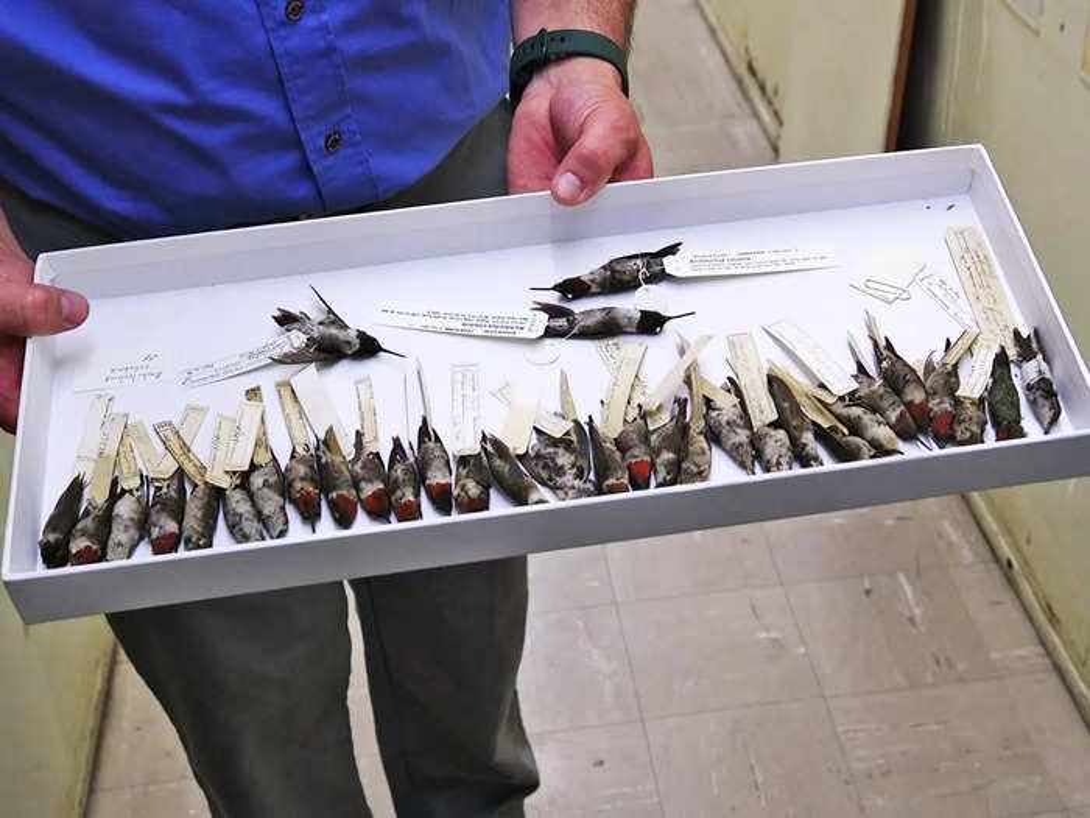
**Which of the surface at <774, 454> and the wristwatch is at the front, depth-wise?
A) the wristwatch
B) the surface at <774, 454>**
B

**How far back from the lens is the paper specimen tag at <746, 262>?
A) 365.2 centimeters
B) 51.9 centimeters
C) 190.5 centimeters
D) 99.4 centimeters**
D

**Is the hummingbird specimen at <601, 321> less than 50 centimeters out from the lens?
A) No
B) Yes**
A

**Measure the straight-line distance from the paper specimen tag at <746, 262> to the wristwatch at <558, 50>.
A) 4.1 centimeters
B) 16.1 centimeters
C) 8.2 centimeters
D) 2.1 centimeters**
B

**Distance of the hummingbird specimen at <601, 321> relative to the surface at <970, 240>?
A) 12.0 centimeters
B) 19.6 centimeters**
B

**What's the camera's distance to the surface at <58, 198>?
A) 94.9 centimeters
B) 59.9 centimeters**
A

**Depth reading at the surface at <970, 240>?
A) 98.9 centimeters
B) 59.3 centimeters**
A

